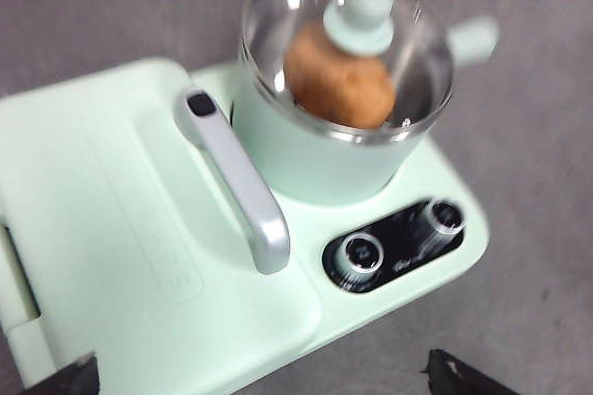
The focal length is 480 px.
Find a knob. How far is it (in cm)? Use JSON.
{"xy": [360, 254], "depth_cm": 35.5}
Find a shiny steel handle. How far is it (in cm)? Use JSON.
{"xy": [201, 121], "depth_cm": 32.0}
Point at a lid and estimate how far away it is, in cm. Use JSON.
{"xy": [407, 39], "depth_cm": 38.9}
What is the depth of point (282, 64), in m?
0.392
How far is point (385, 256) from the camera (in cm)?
37.7
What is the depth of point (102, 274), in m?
0.302
